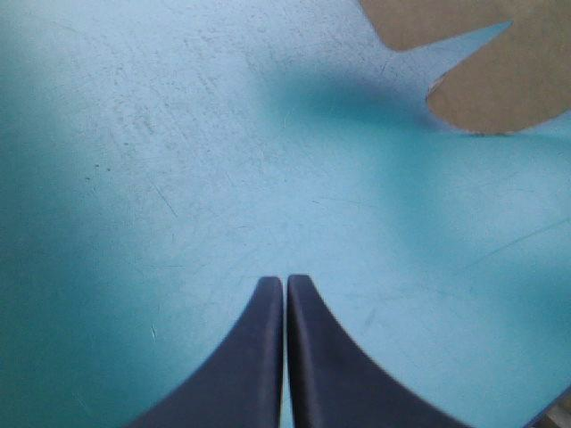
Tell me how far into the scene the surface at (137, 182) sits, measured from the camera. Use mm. I'd say 361 mm.
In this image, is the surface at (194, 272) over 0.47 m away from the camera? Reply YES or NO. NO
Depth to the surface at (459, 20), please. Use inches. Its depth is about 17.1 in.
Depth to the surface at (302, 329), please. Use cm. Estimated at 8.8 cm.
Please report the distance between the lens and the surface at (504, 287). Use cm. The depth is 32.8 cm.
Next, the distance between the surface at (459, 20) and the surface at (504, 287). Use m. I'd say 0.262 m.
